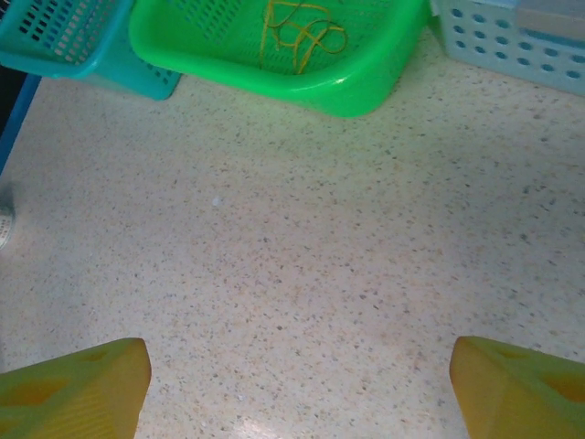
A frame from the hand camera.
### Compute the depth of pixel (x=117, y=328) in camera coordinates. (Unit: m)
0.359

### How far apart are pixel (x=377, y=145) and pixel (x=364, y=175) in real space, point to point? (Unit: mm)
26

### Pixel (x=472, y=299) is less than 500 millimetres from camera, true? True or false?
true

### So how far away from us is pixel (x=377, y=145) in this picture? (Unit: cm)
28.5

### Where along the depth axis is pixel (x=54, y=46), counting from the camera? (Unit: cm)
48.0

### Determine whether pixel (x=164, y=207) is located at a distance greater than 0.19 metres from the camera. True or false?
true

